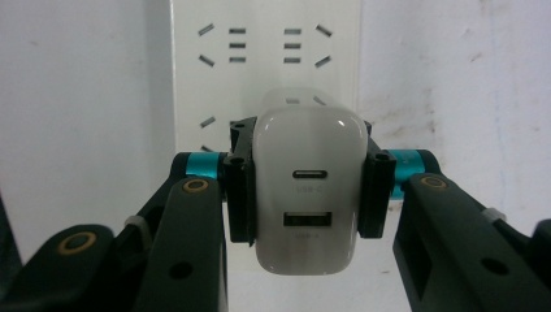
**Which has the lower depth value, point <157, 152> or point <498, 221>?**
point <498, 221>

**Could you check if point <393, 261> is closer to the camera than 90 millimeters?**
No

**Depth to point <69, 108>, please. I need it in mm. Digits only.**
163

**depth from camera for point <13, 160>
I need it in mm. Digits only.**
168

**camera to point <306, 115> distance pls
I need it in mm. Digits only.**
76

**What depth would a depth sensor at the camera report for point <428, 89>, in mm? Digits only.**
160

